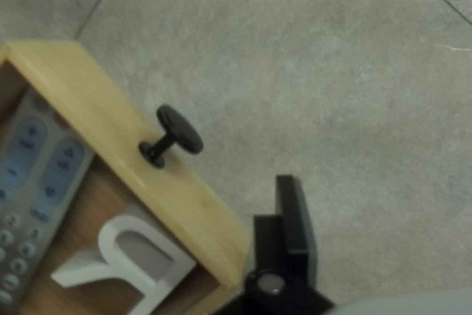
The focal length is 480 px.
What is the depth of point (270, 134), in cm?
36.1
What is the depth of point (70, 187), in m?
0.278
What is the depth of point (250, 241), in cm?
30.1
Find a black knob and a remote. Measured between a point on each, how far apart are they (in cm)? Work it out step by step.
Black knob: at (178, 129), depth: about 24.7 cm
Remote: at (24, 207), depth: about 28.1 cm
Difference across the image: about 10.5 cm
Depth difference = 28.1 - 24.7 = 3.4 cm
Distance = sqrt(difference across the image^2 + depth difference^2) = sqrt(10.5^2 + 3.4^2) = 11.0 cm
